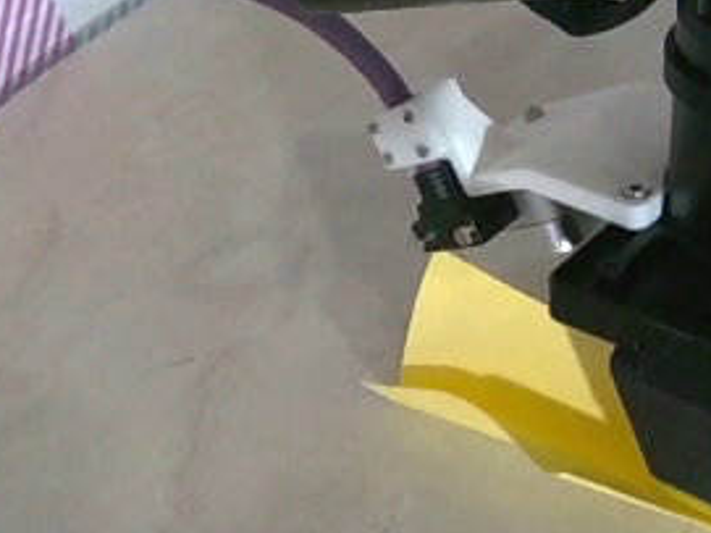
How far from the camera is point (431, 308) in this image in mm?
318

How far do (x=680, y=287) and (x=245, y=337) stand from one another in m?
0.21

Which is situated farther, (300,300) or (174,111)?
(174,111)

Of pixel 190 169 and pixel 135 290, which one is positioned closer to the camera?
pixel 135 290

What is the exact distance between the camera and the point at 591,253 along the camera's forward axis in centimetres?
22.0

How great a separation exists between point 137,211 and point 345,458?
18.4 cm

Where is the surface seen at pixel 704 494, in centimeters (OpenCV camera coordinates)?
(8.2, 5.4, 24.1)

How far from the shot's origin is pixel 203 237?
1.438 ft

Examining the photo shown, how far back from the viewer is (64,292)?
0.44 meters

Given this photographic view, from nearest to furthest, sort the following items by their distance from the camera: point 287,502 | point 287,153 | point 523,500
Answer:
1. point 523,500
2. point 287,502
3. point 287,153

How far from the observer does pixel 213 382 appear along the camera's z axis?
0.38m

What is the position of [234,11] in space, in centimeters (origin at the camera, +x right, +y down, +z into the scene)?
(-6.7, -14.1, 57.5)

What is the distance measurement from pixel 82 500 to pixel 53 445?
0.03 meters

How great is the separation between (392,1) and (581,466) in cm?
16.9

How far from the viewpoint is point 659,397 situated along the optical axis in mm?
225

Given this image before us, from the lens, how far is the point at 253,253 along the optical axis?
42.2 centimetres

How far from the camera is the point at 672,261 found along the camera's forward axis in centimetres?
21.4

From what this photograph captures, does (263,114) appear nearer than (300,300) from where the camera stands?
No

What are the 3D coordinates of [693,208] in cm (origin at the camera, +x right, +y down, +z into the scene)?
(6.8, -1.1, 20.9)

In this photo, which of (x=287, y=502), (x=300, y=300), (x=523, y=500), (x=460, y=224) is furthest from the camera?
(x=300, y=300)

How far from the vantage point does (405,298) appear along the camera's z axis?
380 mm

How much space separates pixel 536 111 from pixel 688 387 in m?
0.09

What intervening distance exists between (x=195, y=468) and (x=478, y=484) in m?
0.10
